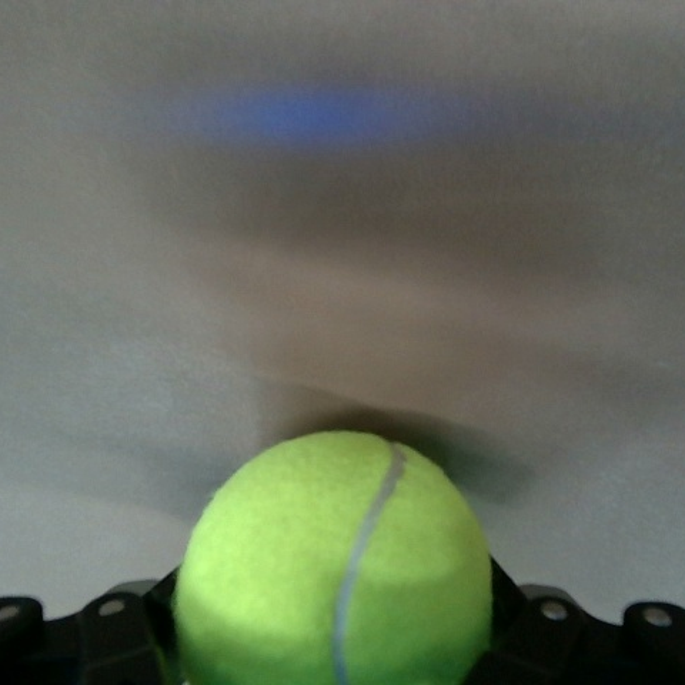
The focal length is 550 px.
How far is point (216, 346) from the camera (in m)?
0.128
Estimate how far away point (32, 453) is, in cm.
15.9
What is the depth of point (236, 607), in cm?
9.7
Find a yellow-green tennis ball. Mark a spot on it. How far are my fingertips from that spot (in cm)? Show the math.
Where the fingertips would meet: pixel (352, 545), depth ≈ 16.4 cm
Yellow-green tennis ball: pixel (336, 567), depth ≈ 9.8 cm
Ahead = object depth − fingertip depth = 9.8 − 16.4 = -6.6 cm
Right of the fingertips ≈ 0.1 cm
Down from the fingertips ≈ -2.0 cm
Straight-line distance = √(ahead² + right² + down²) = √((-6.6)² + 0.1² + (-2.0)²) = 6.9 cm
